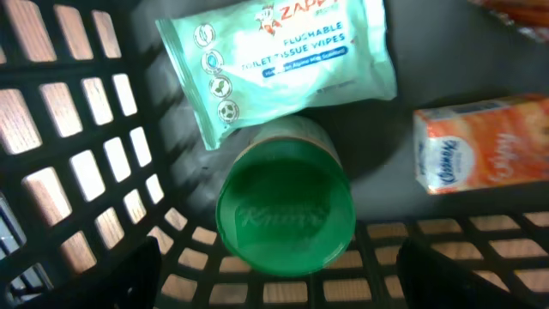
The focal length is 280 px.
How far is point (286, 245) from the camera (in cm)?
13.4
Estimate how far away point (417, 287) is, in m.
0.08
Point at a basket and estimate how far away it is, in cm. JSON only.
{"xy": [96, 193], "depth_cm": 14.9}
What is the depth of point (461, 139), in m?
0.17
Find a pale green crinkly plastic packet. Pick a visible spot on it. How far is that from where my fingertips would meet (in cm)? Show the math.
Where the fingertips would meet: at (273, 253), depth ≈ 9.5 cm
Pale green crinkly plastic packet: at (271, 58), depth ≈ 16.1 cm
Forward = object depth - fingertip depth = 16.1 - 9.5 = 6.6 cm
Right of the fingertips ≈ -0.2 cm
Down from the fingertips ≈ -8.9 cm
Distance = √(forward² + right² + down²) = √(6.6² + (-0.2)² + (-8.9)²) = 11.1 cm
